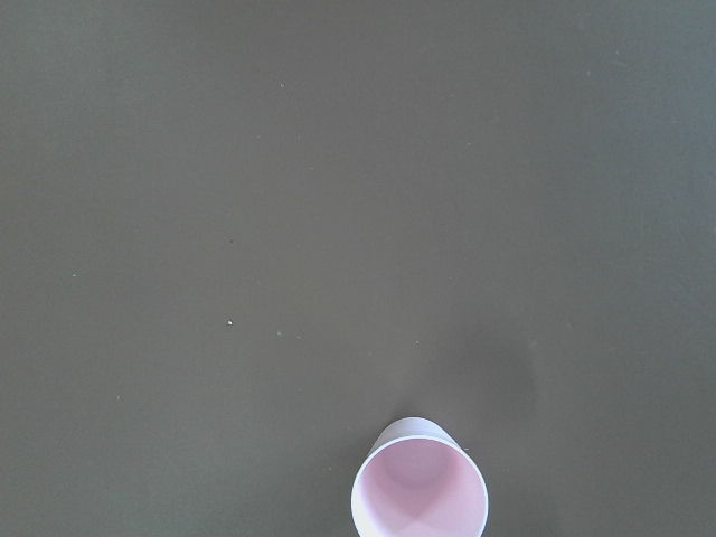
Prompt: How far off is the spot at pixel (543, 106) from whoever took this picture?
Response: 14.7 inches

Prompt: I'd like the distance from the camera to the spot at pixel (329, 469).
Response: 14.8 inches

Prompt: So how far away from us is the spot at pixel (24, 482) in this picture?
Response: 15.4 inches

